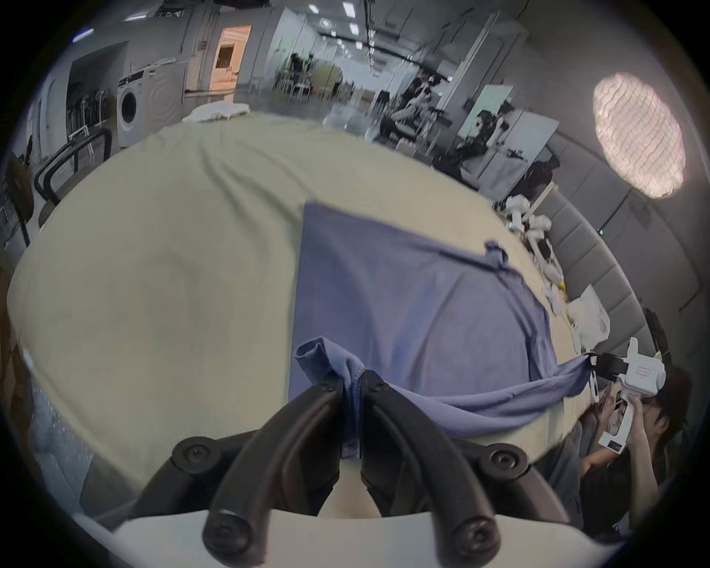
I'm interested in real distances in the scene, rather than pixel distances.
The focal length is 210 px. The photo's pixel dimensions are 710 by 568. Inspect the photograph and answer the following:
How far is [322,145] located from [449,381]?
27.95 inches

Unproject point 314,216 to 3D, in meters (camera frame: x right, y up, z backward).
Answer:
(-0.068, 0.113, -0.333)

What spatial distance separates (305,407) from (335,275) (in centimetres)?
21.5

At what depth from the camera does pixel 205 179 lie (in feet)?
1.008

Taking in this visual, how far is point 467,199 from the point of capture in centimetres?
81.9

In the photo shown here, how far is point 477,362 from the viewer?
28.0 cm

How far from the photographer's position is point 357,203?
1.347 feet

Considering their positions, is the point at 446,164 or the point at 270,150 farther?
the point at 446,164

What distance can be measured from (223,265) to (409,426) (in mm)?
260

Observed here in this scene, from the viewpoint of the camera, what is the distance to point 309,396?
0.254ft

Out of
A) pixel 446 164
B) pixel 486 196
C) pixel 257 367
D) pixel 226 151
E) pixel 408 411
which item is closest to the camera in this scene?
pixel 408 411

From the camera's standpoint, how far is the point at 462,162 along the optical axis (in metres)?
2.335

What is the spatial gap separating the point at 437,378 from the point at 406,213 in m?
0.369

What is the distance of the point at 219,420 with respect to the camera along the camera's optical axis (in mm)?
137

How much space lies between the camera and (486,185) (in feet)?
8.876

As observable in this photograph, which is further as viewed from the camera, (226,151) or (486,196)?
(486,196)

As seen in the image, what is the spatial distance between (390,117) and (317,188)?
391.2 centimetres

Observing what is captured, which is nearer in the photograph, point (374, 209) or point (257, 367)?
point (257, 367)

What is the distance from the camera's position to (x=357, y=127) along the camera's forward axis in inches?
127.00

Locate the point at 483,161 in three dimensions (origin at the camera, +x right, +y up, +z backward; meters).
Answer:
(2.268, 2.199, -2.848)

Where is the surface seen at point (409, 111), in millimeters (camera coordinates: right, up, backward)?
(962, 3095, -2833)

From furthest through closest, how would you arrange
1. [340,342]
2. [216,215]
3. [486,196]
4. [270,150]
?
[486,196] → [270,150] → [216,215] → [340,342]

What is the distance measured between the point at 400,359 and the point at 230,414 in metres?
0.195
